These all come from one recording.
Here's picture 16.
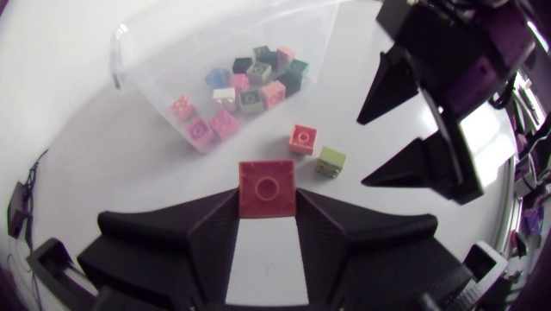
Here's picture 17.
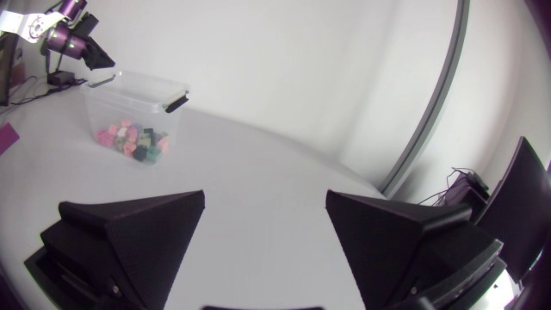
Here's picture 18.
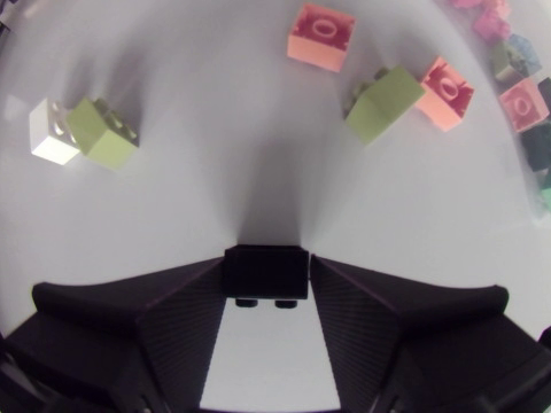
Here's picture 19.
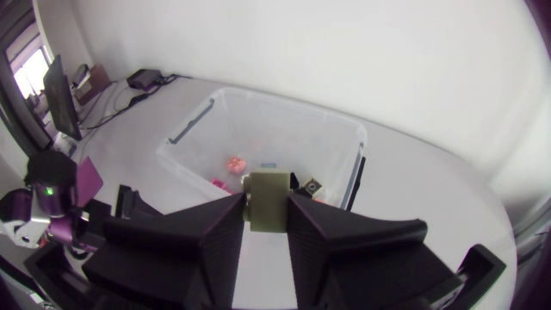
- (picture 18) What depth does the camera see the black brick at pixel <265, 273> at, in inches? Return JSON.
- {"value_in": 3.9}
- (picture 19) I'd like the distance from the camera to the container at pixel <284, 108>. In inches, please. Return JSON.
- {"value_in": 12.5}
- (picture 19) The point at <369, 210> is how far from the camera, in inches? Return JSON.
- {"value_in": 13.8}
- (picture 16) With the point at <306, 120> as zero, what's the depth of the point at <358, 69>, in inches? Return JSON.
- {"value_in": 2.3}
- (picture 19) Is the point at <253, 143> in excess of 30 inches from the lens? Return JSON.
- {"value": false}
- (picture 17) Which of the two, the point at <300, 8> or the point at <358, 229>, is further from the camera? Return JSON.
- {"value": "point at <300, 8>"}
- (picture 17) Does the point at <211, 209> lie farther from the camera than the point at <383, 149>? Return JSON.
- {"value": false}
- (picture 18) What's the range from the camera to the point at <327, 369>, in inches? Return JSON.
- {"value_in": 4.8}
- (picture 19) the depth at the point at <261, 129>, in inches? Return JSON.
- {"value_in": 14.8}
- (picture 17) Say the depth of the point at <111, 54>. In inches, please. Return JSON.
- {"value_in": 25.6}
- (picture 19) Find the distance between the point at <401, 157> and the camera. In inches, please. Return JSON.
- {"value_in": 16.7}
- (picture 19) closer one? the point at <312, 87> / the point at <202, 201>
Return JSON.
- {"value": "point at <202, 201>"}
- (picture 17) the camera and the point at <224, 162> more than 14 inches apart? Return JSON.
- {"value": true}
